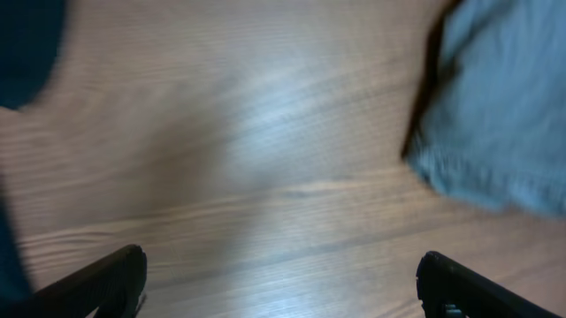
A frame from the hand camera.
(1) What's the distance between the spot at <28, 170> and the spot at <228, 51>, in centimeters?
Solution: about 21.8 cm
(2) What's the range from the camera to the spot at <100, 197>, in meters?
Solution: about 0.277 m
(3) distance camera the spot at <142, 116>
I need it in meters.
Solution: about 0.278 m
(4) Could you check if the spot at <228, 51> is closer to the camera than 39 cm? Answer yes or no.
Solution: yes
